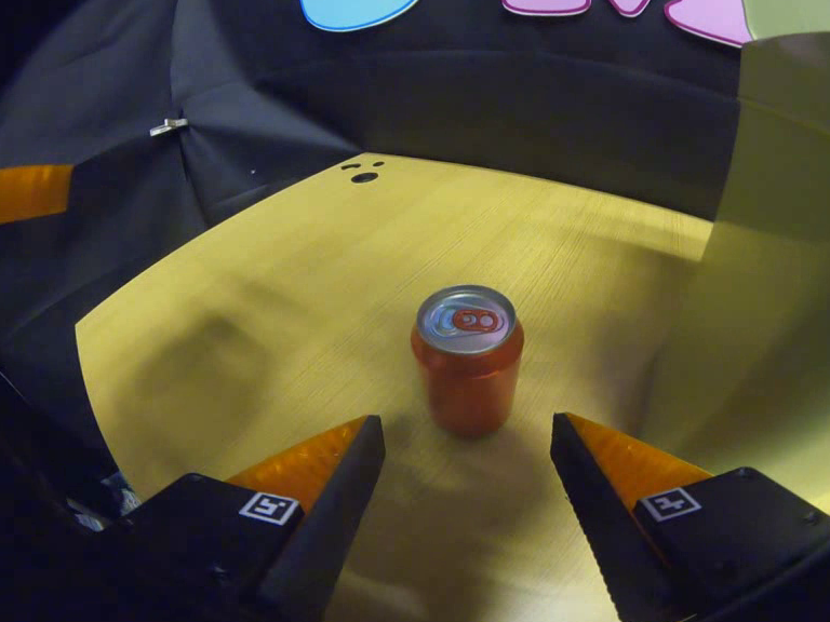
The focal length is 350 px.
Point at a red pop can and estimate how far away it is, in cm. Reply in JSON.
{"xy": [467, 361], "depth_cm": 16.2}
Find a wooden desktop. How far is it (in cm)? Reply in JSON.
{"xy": [258, 310], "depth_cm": 33.6}
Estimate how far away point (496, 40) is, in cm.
37.5
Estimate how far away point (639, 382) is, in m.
0.25
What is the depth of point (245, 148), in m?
0.68
